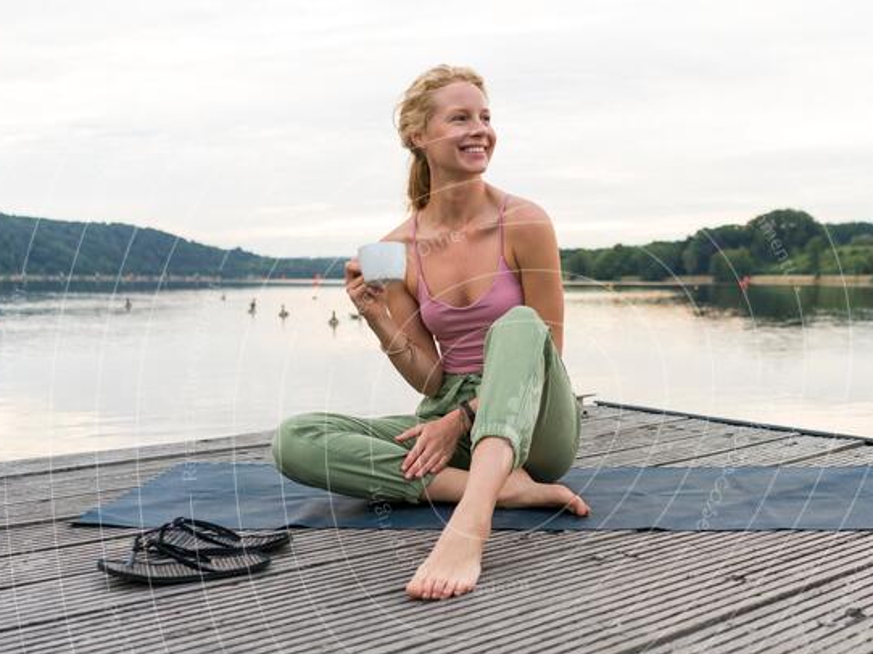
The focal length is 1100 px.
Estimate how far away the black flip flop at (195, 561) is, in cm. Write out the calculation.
Edge pixels: (97, 566), (271, 557)
True size: about 39.2 cm
Size in pixels = sqrt((271 - 97)^2 + (566 - 557)^2) = 174 px
Distance = focal length * true size / size in pixels = 1100 * 39.2 / 174 = 247.8 cm
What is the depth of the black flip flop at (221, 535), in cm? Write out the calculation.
Edge pixels: (141, 532), (290, 540)
True size: about 36.3 cm
Size in pixels = sqrt((290 - 141)^2 + (540 - 532)^2) = 149 px
Distance = focal length * true size / size in pixels = 1100 * 36.3 / 149 = 268.0 cm
